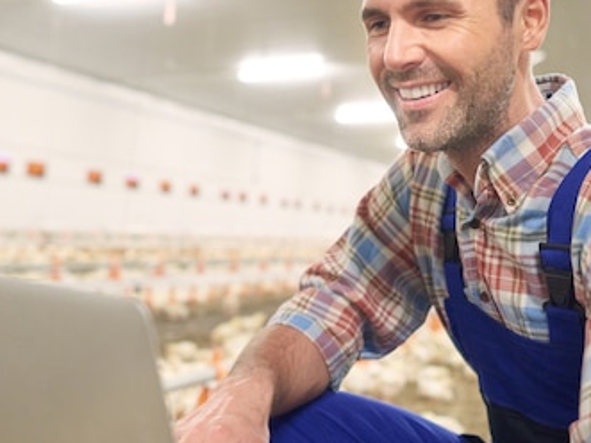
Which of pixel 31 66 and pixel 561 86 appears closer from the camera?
pixel 561 86

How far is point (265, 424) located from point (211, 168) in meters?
5.65

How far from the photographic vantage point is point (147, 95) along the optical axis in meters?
6.41

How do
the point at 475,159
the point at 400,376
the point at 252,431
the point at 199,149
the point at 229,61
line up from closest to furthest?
the point at 252,431, the point at 475,159, the point at 400,376, the point at 229,61, the point at 199,149

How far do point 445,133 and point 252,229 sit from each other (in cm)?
573

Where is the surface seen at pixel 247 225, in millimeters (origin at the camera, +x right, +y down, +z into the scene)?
(-482, 47, 6836)

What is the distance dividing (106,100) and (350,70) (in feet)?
8.05

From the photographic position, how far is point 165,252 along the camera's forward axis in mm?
6868

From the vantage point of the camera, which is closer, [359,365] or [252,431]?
[252,431]

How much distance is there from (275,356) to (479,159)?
18.5 inches

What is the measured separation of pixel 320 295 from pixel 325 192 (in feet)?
14.2

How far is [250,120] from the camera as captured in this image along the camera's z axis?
6.73 metres

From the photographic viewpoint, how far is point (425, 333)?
16.4ft

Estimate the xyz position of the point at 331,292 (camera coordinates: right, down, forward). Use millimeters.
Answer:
(66, 135, 1329)

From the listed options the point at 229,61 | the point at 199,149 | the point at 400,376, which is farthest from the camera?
the point at 199,149

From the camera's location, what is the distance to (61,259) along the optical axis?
18.5 feet

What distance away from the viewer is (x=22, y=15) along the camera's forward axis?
4902 millimetres

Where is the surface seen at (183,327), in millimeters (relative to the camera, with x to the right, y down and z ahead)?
(-872, 823, 5285)

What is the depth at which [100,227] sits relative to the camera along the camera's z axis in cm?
648

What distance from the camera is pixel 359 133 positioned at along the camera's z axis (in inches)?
217

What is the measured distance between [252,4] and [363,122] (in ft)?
4.87

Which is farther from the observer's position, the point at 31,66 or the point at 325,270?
the point at 31,66

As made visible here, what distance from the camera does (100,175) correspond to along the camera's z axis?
6.31 metres
